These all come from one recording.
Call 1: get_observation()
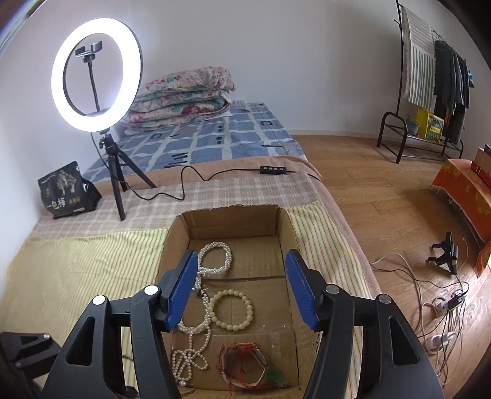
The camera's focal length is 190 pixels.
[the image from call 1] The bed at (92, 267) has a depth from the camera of 26.7 cm.
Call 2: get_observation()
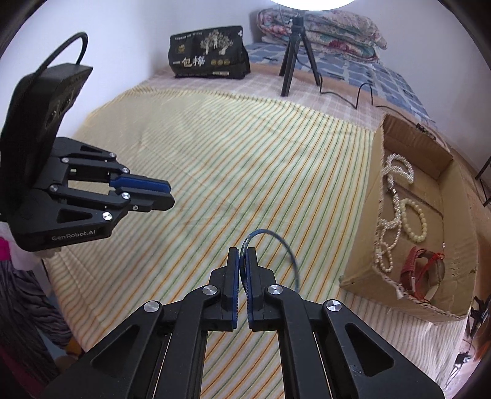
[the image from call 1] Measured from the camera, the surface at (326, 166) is 110.5 cm away.
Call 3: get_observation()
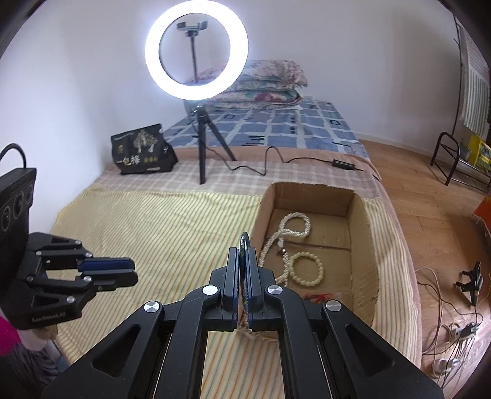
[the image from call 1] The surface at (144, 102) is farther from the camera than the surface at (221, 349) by 71.0 cm.
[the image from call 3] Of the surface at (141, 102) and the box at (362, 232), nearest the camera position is the box at (362, 232).
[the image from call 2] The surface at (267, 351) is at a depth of 12.0 cm.
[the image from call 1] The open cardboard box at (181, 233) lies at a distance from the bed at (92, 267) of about 21.1 cm.
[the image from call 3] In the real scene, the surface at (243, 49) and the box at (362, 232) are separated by 38.7 cm, point to point.
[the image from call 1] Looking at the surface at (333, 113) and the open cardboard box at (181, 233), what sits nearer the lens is the open cardboard box at (181, 233).
